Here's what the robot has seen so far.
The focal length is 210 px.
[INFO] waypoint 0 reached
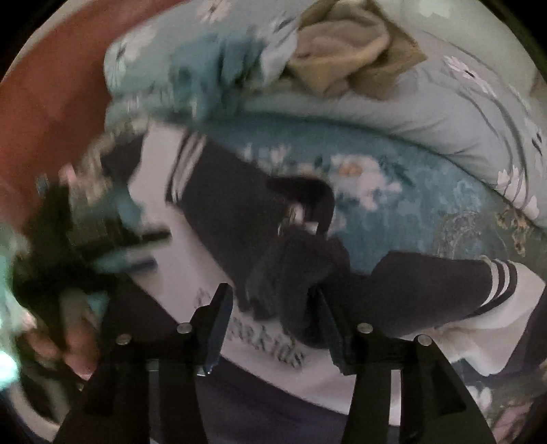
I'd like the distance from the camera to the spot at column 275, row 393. 14.8 centimetres
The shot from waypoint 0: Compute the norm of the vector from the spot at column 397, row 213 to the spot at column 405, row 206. 1.5 centimetres
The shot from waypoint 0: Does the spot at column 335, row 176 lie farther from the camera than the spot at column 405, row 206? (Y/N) Y
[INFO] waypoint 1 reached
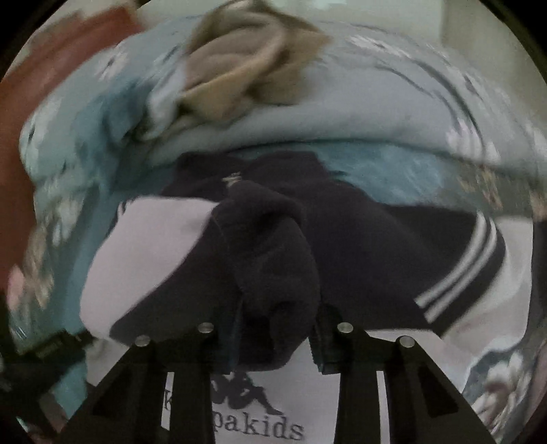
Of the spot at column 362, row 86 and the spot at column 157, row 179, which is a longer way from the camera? The spot at column 157, row 179
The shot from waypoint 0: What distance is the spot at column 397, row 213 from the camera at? 19.5 centimetres
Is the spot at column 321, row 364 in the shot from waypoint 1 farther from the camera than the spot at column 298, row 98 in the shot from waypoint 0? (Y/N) N
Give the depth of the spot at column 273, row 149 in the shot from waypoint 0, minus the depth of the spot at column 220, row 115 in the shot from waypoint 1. 5.2 centimetres
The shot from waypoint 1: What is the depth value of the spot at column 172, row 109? 20.8 centimetres
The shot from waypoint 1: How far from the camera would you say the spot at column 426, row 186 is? 18.8 centimetres
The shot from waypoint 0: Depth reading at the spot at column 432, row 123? 18.9 centimetres
